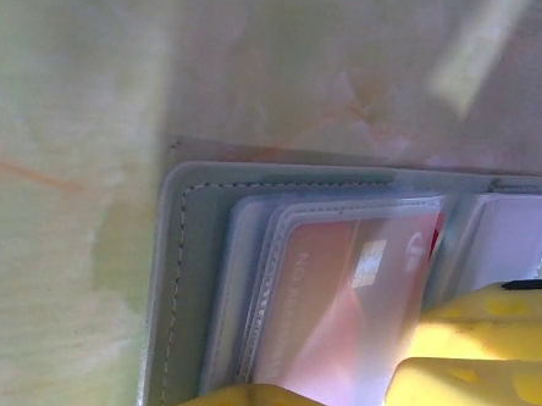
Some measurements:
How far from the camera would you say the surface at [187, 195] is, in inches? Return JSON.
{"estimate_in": 3.1}
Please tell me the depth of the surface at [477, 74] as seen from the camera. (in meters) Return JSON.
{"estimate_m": 0.123}
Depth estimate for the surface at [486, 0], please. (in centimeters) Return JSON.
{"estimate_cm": 11.5}
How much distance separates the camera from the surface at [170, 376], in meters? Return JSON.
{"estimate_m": 0.087}
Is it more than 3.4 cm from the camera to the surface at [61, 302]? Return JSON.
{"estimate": true}
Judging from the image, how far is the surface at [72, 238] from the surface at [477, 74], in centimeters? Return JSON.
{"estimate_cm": 10.3}
